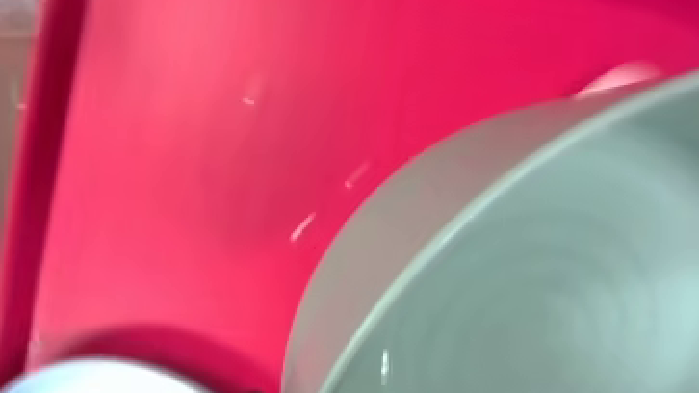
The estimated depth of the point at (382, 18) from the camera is 26.1 centimetres.
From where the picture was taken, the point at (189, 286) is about 29.0 centimetres away.
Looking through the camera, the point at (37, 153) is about 28.4 centimetres away.
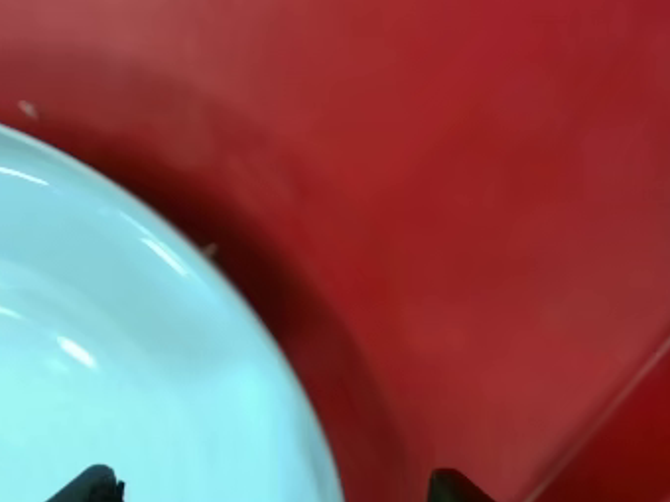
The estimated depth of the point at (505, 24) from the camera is 11.9 centimetres.
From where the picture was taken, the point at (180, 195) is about 13.6 centimetres away.
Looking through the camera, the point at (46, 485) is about 15.9 centimetres away.
